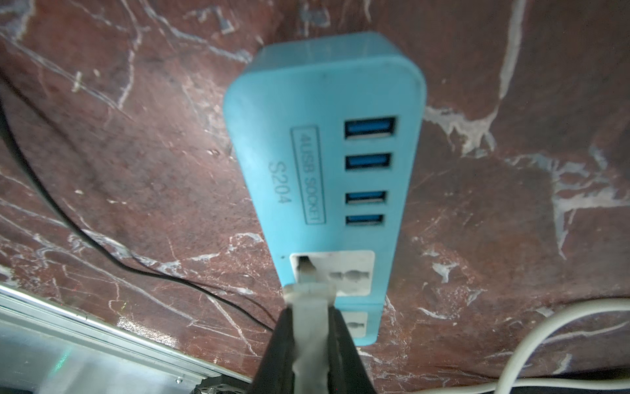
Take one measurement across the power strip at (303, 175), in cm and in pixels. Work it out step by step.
Real size ≈ 5.0 cm
Edges: (239, 162), (405, 197)
Apparent size = √((405 - 239)² + (197 - 162)²) = 170 px
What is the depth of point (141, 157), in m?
0.10
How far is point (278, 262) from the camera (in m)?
0.09
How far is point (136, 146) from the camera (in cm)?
9.7
